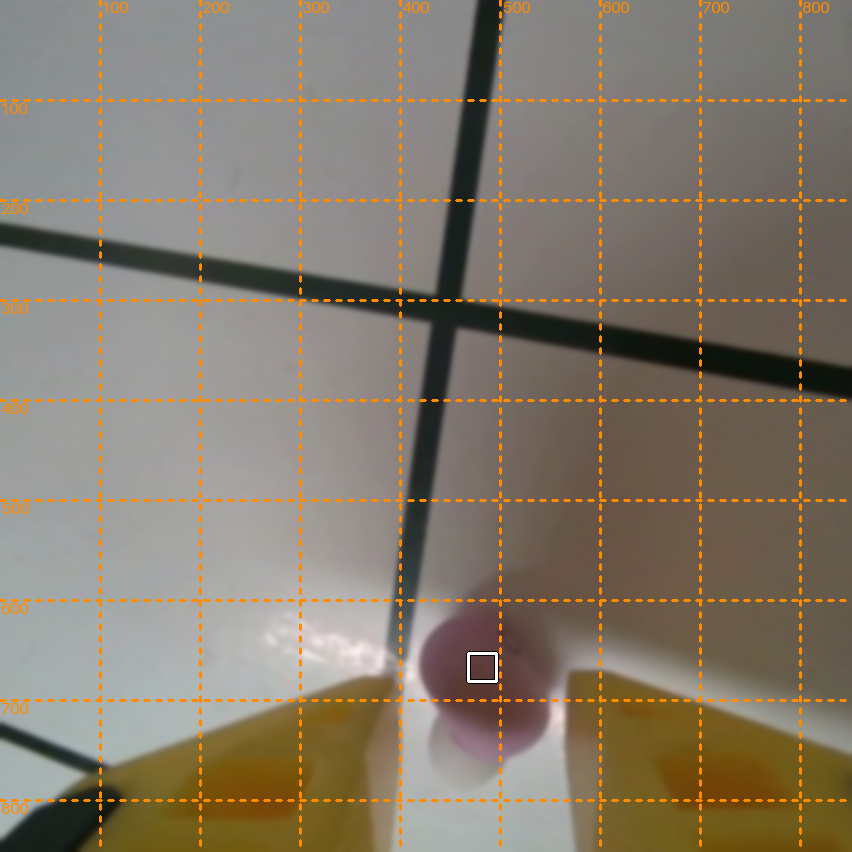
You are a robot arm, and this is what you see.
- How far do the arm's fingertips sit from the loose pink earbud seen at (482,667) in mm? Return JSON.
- {"estimate_mm": 14}
